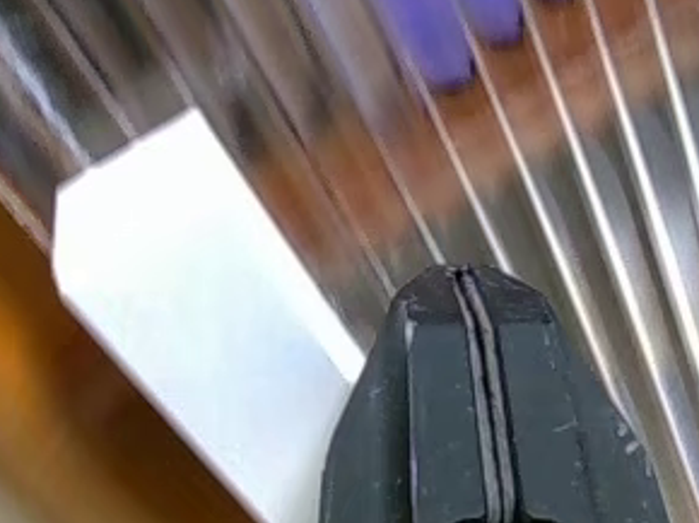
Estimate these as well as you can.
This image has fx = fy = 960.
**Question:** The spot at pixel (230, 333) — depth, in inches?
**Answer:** Approx. 3.6 inches.

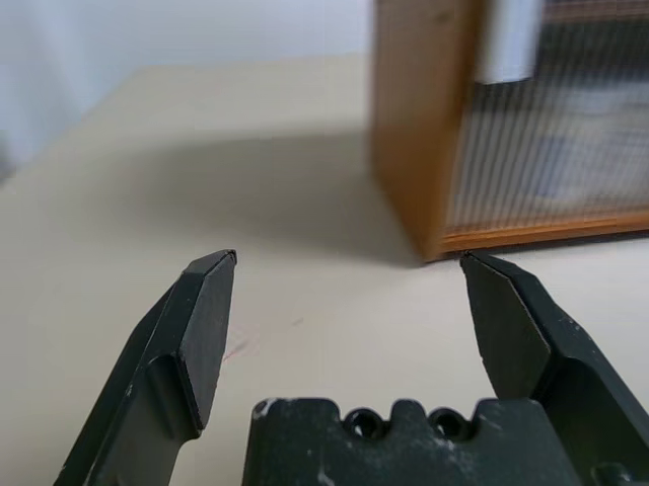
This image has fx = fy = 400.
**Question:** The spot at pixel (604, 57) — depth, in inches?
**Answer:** Approx. 9.1 inches.

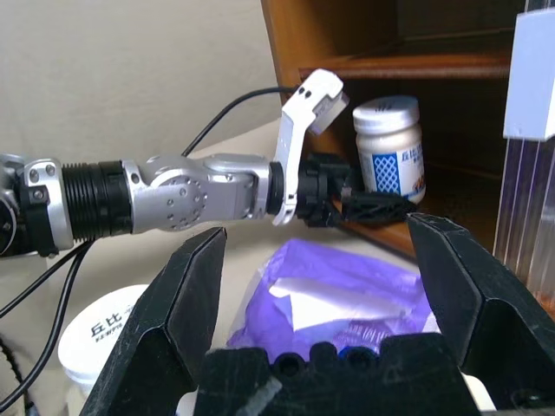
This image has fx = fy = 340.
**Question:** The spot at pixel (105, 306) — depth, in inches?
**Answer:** Approx. 7.1 inches.

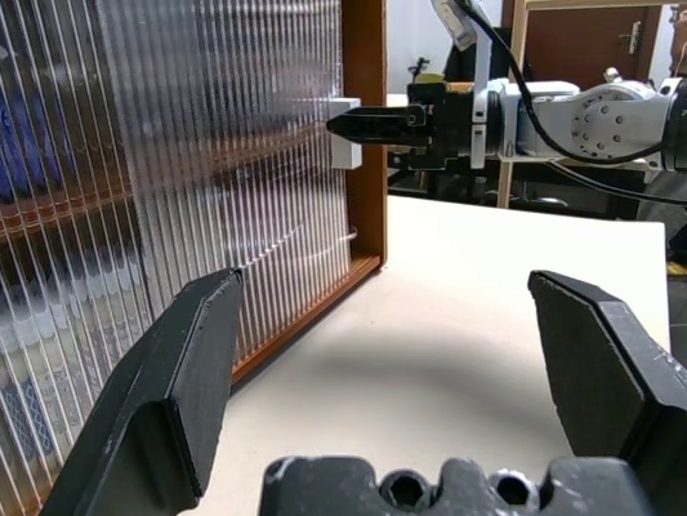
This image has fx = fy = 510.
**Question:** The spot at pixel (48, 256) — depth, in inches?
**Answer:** Approx. 9.6 inches.

